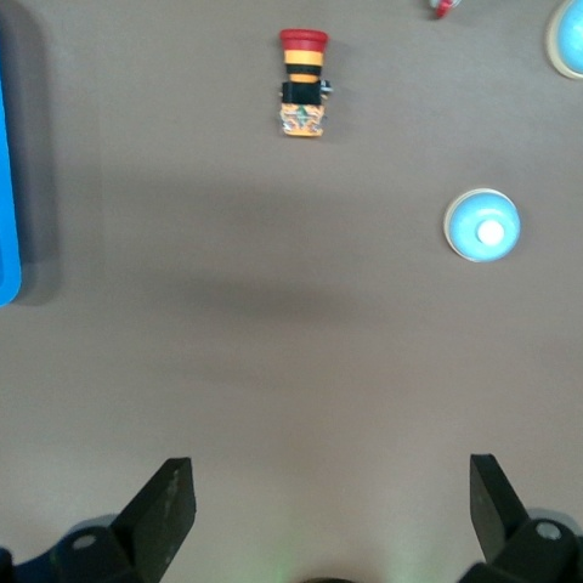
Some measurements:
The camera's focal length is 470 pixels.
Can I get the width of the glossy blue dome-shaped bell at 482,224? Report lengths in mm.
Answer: It's about 60 millimetres across.
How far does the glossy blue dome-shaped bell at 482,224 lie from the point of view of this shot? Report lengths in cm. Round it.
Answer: The camera is 38 centimetres from the glossy blue dome-shaped bell at 482,224.
